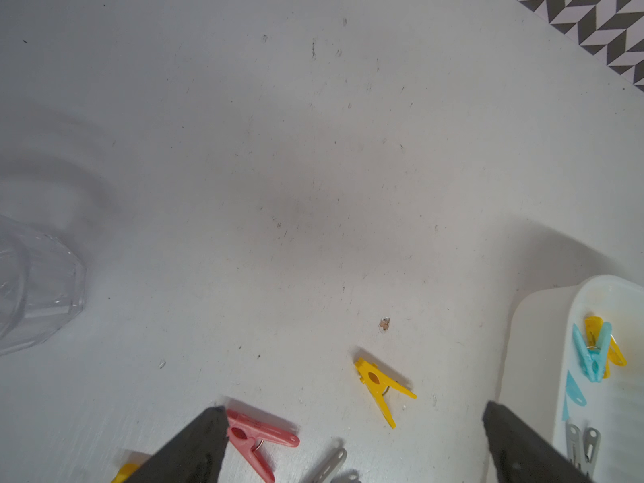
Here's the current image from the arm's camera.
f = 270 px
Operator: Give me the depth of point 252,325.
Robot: about 20.4cm
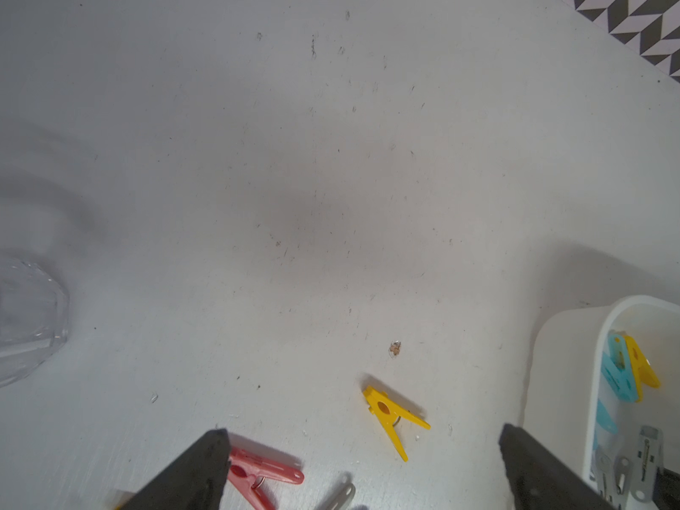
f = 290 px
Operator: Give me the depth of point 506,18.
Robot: about 30.4cm
